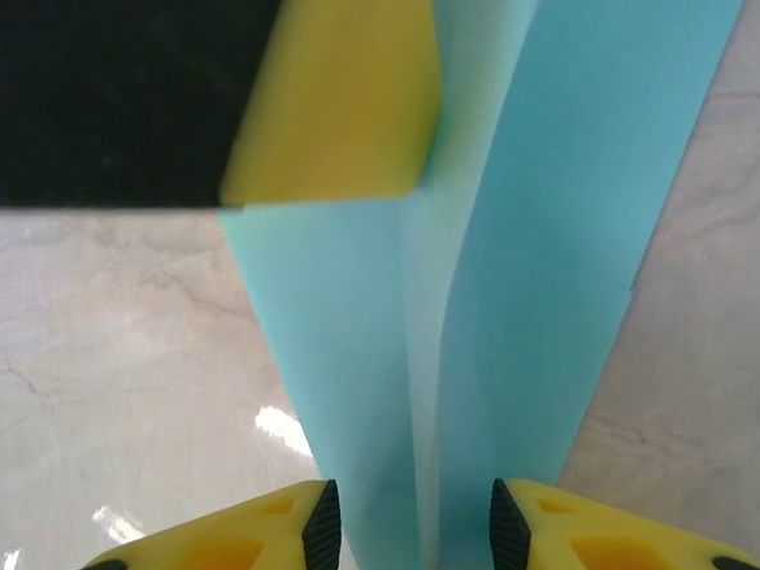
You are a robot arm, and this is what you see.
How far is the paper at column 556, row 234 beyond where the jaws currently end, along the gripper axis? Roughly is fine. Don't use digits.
twenty millimetres
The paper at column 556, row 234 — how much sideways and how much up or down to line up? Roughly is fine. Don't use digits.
right twenty-five millimetres and up forty-five millimetres
